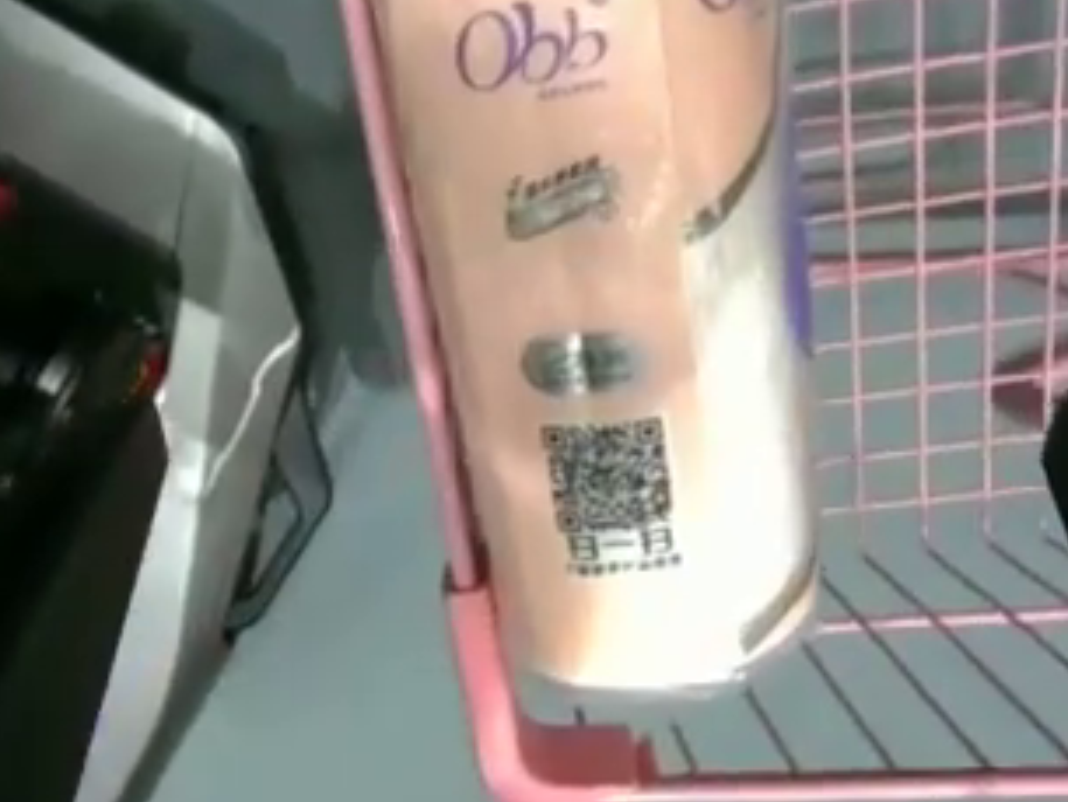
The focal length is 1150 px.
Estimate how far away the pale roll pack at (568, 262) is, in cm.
25.2
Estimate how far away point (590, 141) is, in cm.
22.4
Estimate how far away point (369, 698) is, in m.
1.13
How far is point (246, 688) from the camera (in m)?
1.13
